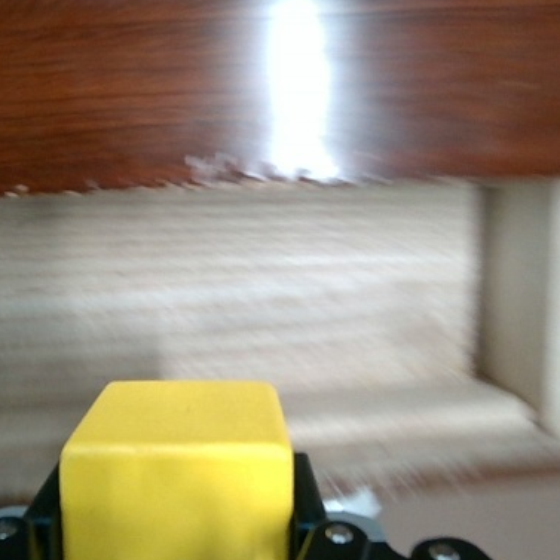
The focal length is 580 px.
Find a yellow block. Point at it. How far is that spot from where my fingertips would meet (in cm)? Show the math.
Where the fingertips would meet: at (190, 483), depth ≈ 16.4 cm
Yellow block: at (176, 468), depth ≈ 12.7 cm
Forward = object depth - fingertip depth = 12.7 - 16.4 = -3.7 cm
Right of the fingertips ≈ -0.1 cm
Down from the fingertips ≈ -1.7 cm
Straight-line distance = √(forward² + right² + down²) = √((-3.7)² + (-0.1)² + (-1.7)²) = 4.1 cm
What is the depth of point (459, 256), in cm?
29.2
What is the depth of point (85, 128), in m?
0.18
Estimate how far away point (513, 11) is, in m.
0.19
